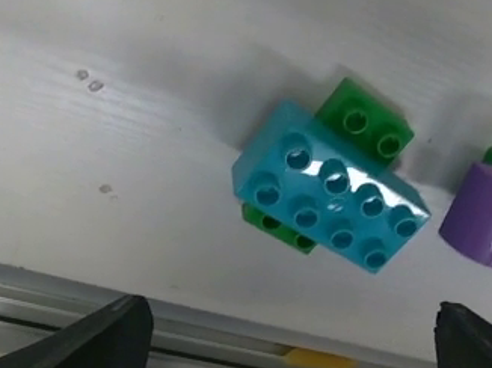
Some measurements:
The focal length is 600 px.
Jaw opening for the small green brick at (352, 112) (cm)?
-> 1.6 centimetres
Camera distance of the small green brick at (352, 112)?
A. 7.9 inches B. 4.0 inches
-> A.
